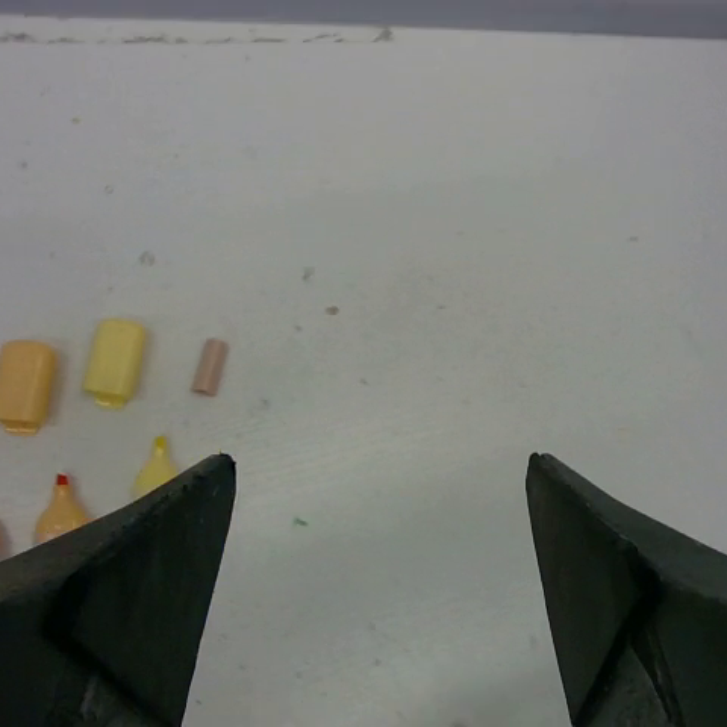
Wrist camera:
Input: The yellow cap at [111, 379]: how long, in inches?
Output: 1.8 inches
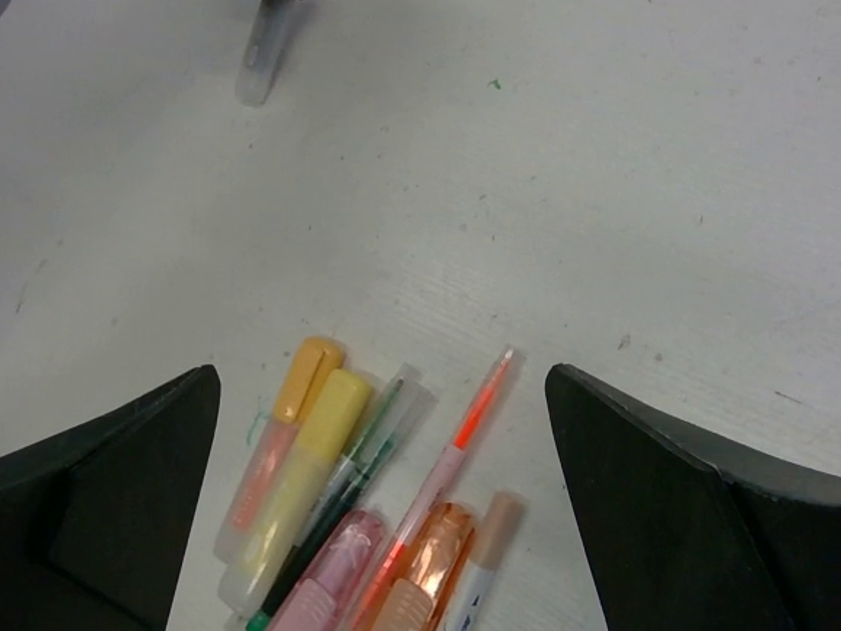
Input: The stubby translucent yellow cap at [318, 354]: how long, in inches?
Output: 1.8 inches
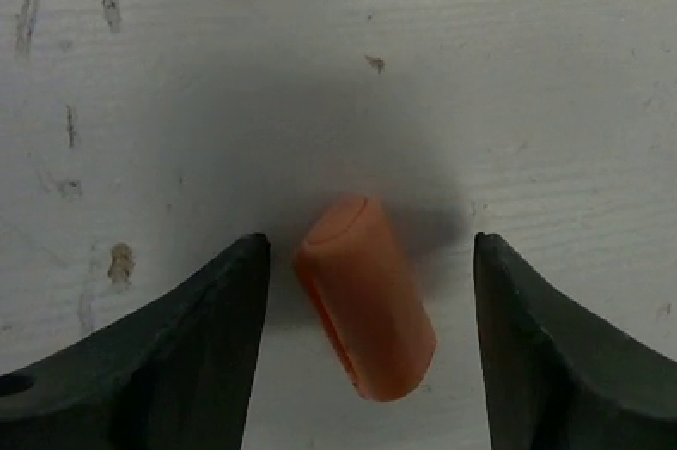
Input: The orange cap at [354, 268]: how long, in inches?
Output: 1.7 inches
